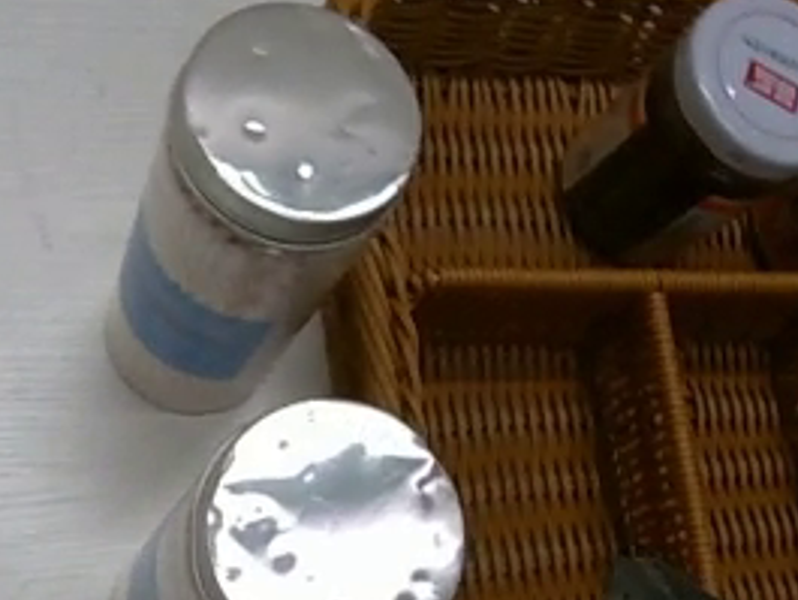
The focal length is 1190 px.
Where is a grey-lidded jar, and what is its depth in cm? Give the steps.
Location: (293, 134)
Endpoints: (159, 150), (345, 274)
Apparent span = √((345 - 159)² + (274 - 150)²) = 224 px
Actual span ≈ 5.4 cm
Depth = focal length × actual span / apparent span = 1190 × 5.4 / 224 = 28.7 cm
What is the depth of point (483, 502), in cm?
41.5
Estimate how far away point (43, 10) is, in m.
0.42
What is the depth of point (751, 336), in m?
0.46
